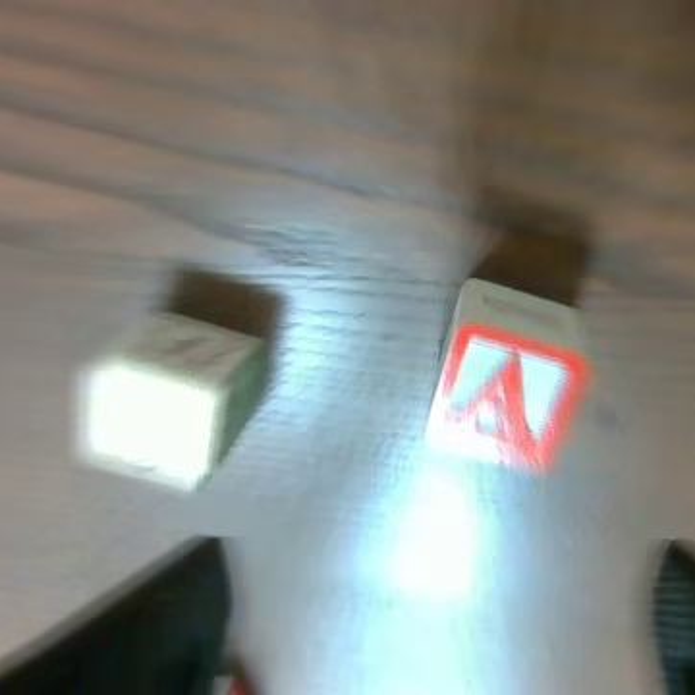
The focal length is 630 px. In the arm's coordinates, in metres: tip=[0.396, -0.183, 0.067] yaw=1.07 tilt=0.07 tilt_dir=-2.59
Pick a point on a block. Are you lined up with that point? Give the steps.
Block: at (514, 375)
Spot straight below the gripper: (445, 414)
Offset right in the picture ≈ 0.015 m
Offset up in the picture ≈ 0.010 m
Picture right, in the arm's axes = (cos(yaw), sin(yaw)) = (cos(1.07), sin(1.07)) = (0.480, 0.877)
Picture up, in the arm's axes = (-sin(yaw), cos(yaw)) = (-0.877, 0.480)
Move = offset right · picture right + offset up · picture up = 0.015 · (0.480, 0.877) + 0.010 · (-0.877, 0.480) = (-0.002, 0.018) m
Target = tip + move = (0.396, -0.183) + (-0.002, 0.018) = (0.394, -0.165) m
Length of the move = √((-0.002)² + 0.018²) = 0.018 m
Lined up (within 0.02 m)? 0.018 < 0.02, so yes
